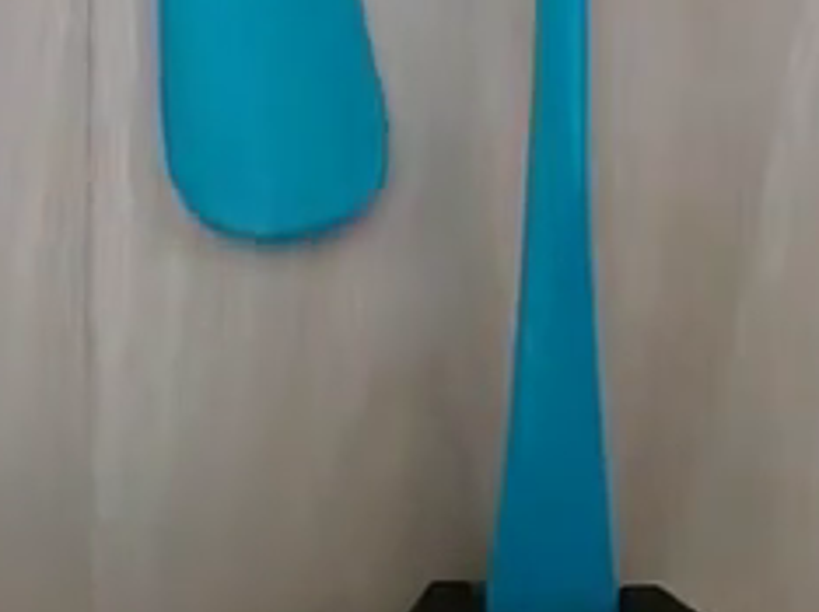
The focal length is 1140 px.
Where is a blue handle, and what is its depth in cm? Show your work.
Pixel: (271, 96)
Endpoints: (162, 21), (362, 14)
Size in the image = sqrt((362 - 162)**2 + (21 - 14)**2) = 200 px
True size ~ 1.4 cm
Depth = focal length * true size / size in the image = 1140 * 1.4 / 200 = 8.0 cm
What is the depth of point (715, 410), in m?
0.087
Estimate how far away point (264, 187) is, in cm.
7.9
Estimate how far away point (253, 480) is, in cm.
8.4
